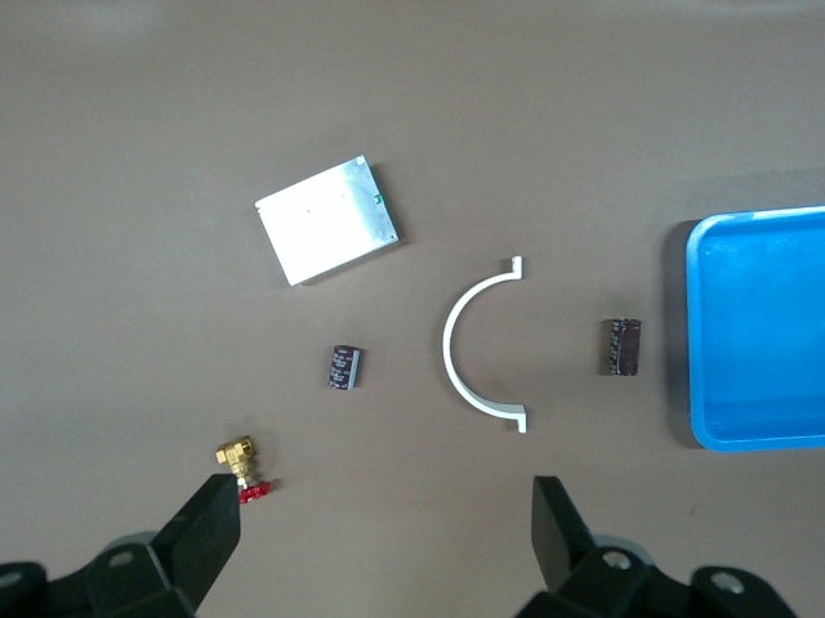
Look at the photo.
- Which way should the end effector shift to line up with the white curved bracket, left or right? Tell me briefly.
- Right, I think.
